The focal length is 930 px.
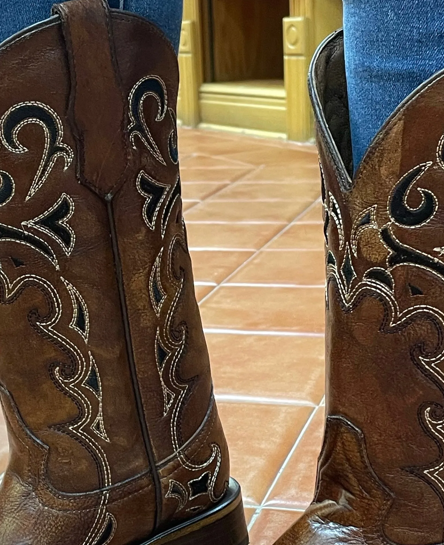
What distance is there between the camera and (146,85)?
618mm

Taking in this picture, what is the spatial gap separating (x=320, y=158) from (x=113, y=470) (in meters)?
0.27

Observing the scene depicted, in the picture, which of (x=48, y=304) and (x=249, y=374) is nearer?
(x=48, y=304)

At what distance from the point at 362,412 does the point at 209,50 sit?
2.91 metres

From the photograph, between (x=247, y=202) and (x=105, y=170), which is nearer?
(x=105, y=170)

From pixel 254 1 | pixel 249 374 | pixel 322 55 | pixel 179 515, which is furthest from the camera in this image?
pixel 254 1

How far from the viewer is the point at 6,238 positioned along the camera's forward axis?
615mm

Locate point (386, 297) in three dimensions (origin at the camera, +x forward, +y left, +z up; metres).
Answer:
(0.57, -0.10, -0.02)

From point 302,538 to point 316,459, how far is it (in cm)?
36

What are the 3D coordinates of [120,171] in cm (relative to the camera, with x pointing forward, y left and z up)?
(61, 7, 7)

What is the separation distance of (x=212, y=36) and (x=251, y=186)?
1.14 meters

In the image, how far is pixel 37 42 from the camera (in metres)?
0.57

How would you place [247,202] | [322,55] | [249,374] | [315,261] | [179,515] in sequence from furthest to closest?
1. [247,202]
2. [315,261]
3. [249,374]
4. [179,515]
5. [322,55]

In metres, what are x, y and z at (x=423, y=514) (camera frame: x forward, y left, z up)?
(0.62, -0.13, -0.16)

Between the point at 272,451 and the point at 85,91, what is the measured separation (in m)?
0.56

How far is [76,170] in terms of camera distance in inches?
23.7

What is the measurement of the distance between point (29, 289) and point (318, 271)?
43.8 inches

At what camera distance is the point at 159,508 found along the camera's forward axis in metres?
0.70

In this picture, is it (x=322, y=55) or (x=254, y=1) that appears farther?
(x=254, y=1)

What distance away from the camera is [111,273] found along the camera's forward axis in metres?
0.64

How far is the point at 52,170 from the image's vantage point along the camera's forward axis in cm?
60

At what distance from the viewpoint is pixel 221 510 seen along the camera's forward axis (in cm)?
74

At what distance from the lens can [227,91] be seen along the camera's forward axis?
328cm
